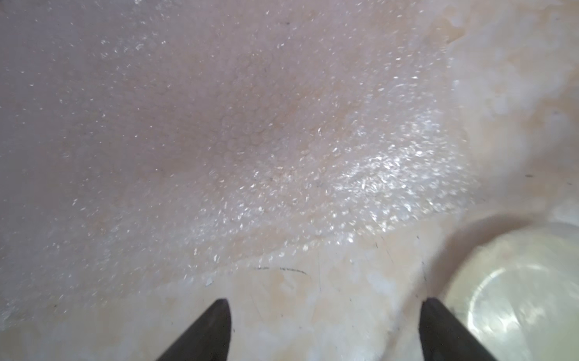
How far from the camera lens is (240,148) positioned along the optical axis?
0.804ft

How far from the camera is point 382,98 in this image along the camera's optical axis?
22.3 centimetres

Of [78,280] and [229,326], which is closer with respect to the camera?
[229,326]

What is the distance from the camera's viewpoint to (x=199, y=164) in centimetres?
25.2

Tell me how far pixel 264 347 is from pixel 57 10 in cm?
36.2

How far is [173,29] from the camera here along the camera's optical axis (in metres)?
0.261

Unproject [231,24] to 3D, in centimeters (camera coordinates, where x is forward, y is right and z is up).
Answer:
(25.1, -5.3, 13.9)

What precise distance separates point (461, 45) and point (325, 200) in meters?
0.179

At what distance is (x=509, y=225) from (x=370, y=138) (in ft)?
0.445

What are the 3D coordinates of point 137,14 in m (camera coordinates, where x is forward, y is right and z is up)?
(0.269, -0.145, 0.152)

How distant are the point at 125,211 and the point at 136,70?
125 millimetres

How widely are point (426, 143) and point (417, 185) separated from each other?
3.5 cm

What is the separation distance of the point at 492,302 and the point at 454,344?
0.631 ft

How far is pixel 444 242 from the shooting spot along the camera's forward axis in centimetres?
21.0

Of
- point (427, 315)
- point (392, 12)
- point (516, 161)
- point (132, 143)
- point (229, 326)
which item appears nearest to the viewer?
point (427, 315)

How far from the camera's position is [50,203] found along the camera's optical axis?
27.8cm

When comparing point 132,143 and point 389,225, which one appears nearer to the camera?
point 389,225

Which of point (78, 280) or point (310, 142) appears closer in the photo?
point (310, 142)

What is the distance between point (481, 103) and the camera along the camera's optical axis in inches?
8.17

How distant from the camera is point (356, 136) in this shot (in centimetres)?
22.6

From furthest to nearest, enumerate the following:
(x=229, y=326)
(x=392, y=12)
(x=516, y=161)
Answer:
(x=392, y=12) > (x=516, y=161) > (x=229, y=326)

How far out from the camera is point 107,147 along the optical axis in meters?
0.270

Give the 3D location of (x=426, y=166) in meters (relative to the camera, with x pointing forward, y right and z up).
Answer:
(0.214, 0.120, 0.012)
